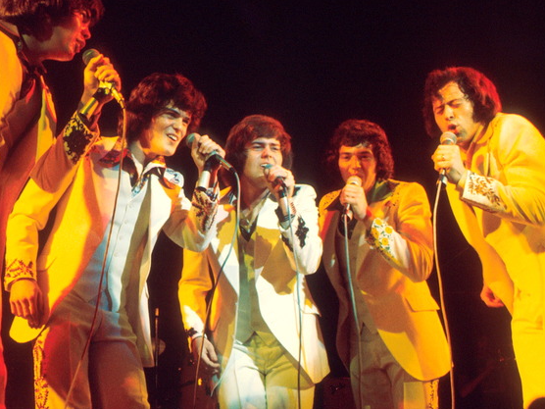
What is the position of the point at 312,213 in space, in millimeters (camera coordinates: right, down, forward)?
(193, 43, 3130)

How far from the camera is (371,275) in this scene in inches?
125

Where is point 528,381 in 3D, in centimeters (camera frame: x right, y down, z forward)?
(113, 78, 289)

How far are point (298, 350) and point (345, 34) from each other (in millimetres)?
2154

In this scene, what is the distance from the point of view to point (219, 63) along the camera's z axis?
387 centimetres

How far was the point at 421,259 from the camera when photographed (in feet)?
9.90

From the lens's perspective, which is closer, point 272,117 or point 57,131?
point 57,131

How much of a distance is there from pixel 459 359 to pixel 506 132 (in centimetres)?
144

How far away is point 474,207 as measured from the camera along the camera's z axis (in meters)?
3.07

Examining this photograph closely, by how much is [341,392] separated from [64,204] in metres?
1.84

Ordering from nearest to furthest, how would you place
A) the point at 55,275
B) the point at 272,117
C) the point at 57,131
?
the point at 55,275 < the point at 57,131 < the point at 272,117

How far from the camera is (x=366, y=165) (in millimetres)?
3468

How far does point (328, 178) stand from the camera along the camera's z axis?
3766 mm

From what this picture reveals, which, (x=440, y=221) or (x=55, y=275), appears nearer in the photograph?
(x=55, y=275)

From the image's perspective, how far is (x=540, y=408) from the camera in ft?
5.52

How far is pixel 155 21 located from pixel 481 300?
2544mm

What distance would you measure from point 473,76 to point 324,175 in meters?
0.98

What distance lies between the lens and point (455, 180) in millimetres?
2859

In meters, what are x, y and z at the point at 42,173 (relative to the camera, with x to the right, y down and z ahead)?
(-1.00, -0.14, 2.73)

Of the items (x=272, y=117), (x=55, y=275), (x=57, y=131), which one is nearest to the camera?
(x=55, y=275)

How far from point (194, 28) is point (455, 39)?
163 centimetres

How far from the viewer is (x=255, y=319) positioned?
2.96 metres
